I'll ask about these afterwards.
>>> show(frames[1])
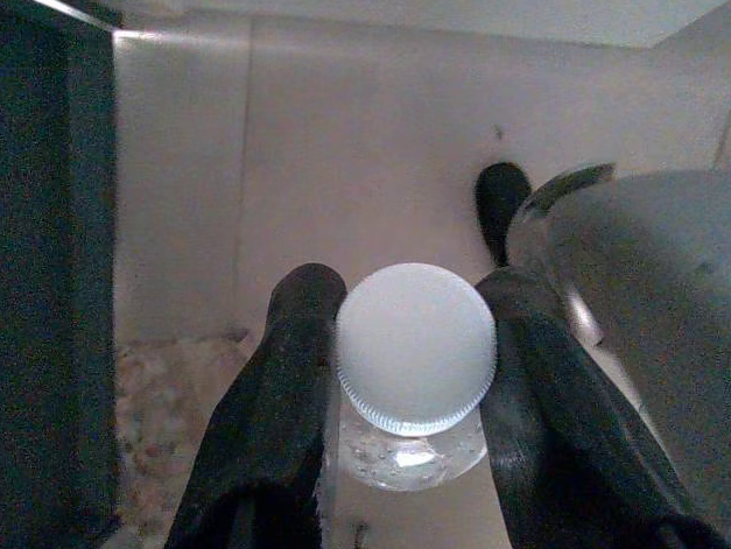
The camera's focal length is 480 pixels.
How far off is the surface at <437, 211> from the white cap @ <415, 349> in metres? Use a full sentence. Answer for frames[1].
The estimated distance from the surface at <437, 211> to the white cap @ <415, 349> is 0.539 m.
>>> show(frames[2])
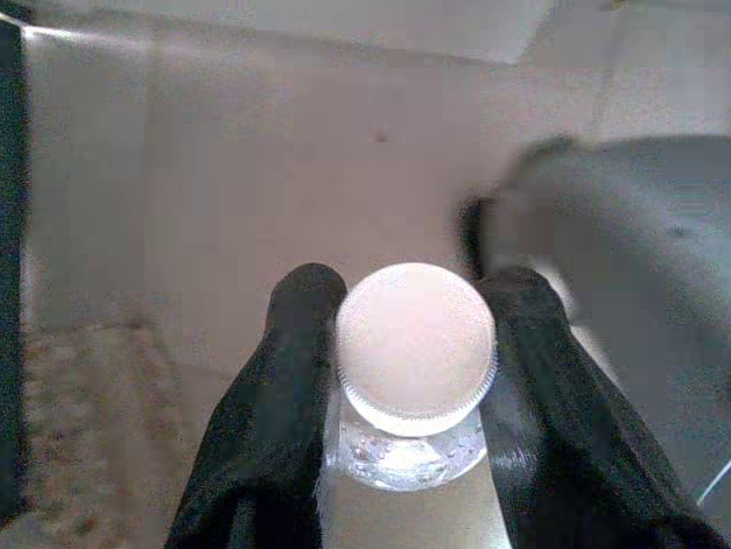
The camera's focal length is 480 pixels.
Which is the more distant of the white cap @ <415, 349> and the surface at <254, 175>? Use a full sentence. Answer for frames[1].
Of the white cap @ <415, 349> and the surface at <254, 175>, the camera is farther from the surface at <254, 175>.
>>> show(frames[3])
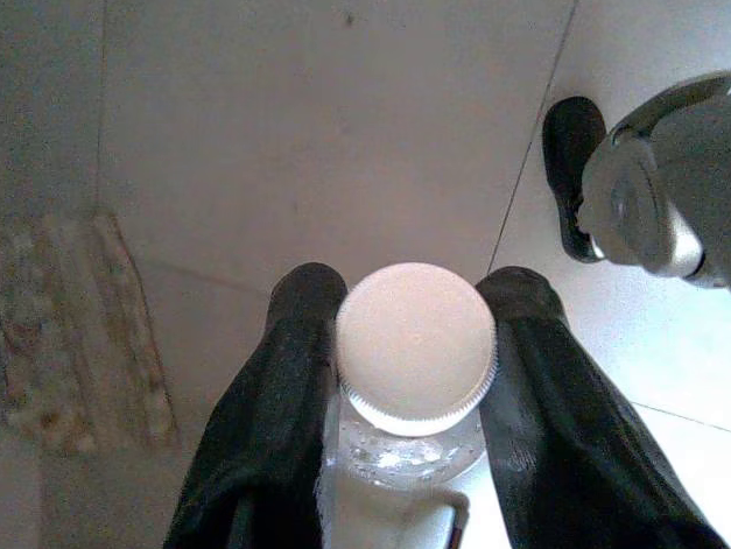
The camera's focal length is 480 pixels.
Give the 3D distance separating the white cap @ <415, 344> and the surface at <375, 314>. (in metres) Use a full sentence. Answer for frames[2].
The white cap @ <415, 344> and the surface at <375, 314> are 0.009 m apart.
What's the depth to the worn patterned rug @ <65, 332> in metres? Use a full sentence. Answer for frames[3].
The range from the camera to the worn patterned rug @ <65, 332> is 0.745 m.
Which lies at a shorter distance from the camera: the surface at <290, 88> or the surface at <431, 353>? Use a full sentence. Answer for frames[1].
The nearer to the camera, of the surface at <290, 88> and the surface at <431, 353>, is the surface at <431, 353>.
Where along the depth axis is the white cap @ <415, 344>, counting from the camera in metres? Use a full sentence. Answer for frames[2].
The white cap @ <415, 344> appears at a camera distance of 0.081 m.
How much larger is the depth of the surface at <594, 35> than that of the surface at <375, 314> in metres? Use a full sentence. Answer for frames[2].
The distance from the camera to the surface at <594, 35> exceeds that to the surface at <375, 314> by 0.453 m.
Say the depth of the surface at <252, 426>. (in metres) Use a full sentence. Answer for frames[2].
The range from the camera to the surface at <252, 426> is 0.061 m.
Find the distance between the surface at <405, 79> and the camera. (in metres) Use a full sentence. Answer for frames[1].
The depth of the surface at <405, 79> is 0.581 m.
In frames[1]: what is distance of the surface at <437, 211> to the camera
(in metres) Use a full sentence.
Along the camera's viewing axis, the surface at <437, 211> is 0.605 m out.
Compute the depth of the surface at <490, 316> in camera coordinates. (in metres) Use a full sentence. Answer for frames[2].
The depth at the surface at <490, 316> is 0.082 m.
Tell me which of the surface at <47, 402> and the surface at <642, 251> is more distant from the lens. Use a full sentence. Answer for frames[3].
Of the surface at <47, 402> and the surface at <642, 251>, the one farther from the camera is the surface at <47, 402>.
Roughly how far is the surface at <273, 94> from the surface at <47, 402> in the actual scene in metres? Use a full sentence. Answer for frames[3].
The real-world distance between the surface at <273, 94> and the surface at <47, 402> is approximately 0.621 m.
